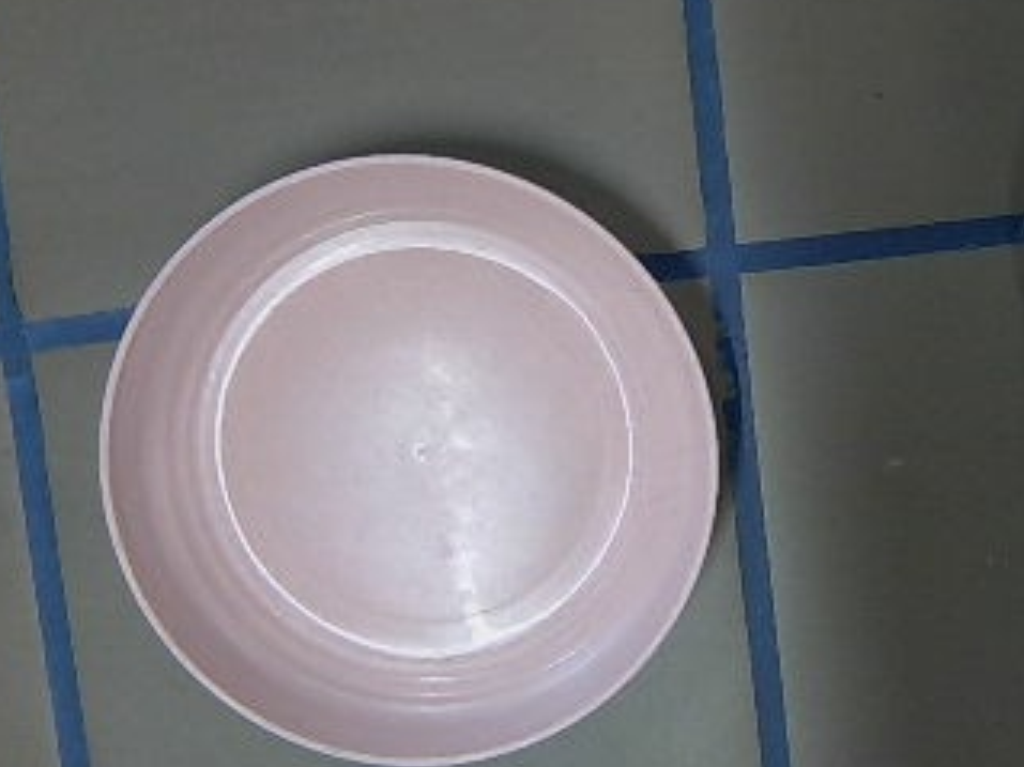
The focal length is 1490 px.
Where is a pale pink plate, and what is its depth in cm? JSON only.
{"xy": [412, 457], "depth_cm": 50.5}
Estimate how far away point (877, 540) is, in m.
0.507
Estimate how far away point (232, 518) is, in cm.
50.4
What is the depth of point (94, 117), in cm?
50.0
